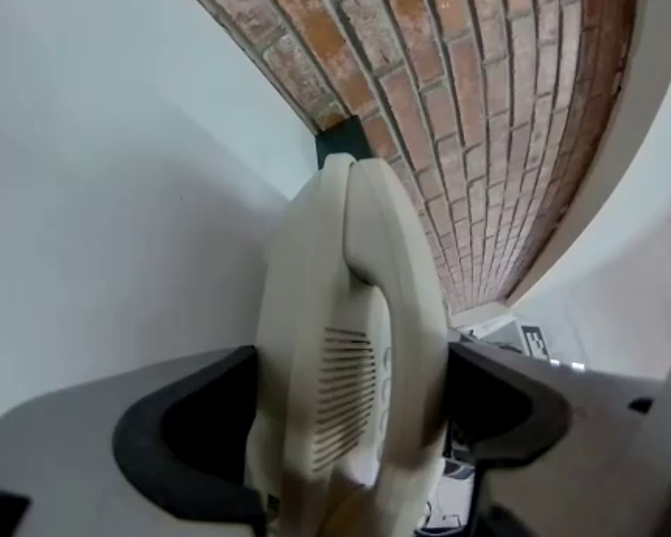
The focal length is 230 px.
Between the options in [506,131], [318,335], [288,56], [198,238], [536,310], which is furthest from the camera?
[536,310]

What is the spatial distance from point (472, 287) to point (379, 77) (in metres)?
1.64

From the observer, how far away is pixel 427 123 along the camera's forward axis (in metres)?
0.35

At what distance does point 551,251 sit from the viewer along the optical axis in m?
0.93

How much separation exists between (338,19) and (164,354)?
0.37 metres

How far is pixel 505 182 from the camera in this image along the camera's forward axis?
53.3cm

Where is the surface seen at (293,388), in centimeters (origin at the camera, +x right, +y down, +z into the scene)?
(-1.5, 4.4, 8.3)

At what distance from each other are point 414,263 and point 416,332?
23 mm

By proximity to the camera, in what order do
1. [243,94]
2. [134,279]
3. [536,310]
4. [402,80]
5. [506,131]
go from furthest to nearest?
[536,310]
[506,131]
[402,80]
[243,94]
[134,279]

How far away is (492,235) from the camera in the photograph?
82.5cm

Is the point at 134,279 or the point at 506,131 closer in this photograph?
the point at 134,279

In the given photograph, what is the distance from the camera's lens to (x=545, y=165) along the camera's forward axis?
476mm

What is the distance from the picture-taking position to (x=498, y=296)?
7.129 feet

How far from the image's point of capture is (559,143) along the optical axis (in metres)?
0.40

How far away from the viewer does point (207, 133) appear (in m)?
0.17

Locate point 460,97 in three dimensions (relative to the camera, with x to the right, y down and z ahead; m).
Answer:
(0.212, -0.289, 0.305)

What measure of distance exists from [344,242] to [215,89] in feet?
0.72

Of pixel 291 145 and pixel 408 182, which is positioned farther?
pixel 408 182

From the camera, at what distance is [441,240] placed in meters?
0.79

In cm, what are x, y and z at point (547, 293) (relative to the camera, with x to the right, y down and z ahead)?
(230.0, 34.9, 204.3)

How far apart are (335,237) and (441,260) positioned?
99.5cm

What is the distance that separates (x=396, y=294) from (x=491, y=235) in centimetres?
96.6

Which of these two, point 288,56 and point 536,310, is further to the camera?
point 536,310
